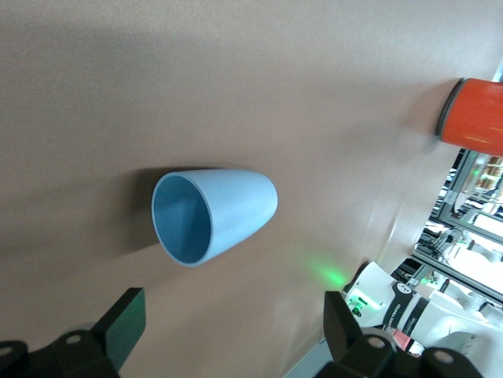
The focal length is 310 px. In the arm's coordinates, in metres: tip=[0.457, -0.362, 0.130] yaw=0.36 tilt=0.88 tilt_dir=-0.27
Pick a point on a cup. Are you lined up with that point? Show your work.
Cup: pixel (211, 217)
Spot straight below the gripper: (123, 205)
Error right in the image ≈ 0.038 m
Error up in the image ≈ 0.004 m
Image right, in the arm's axes = (cos(yaw), sin(yaw)) = (cos(0.36), sin(0.36)) = (0.936, 0.352)
Image up, in the arm's axes = (-sin(yaw), cos(yaw)) = (-0.352, 0.936)
Move = error right × image right + error up × image up = 0.038 × (0.936, 0.352) + 0.004 × (-0.352, 0.936) = (0.034, 0.017) m
New position = tip + move = (0.457, -0.362) + (0.034, 0.017) = (0.491, -0.345) m
Length of the move = √(0.034² + 0.017²) = 0.038 m
Lined up (within 0.02 m)? 0.038 ≥ 0.02, so no
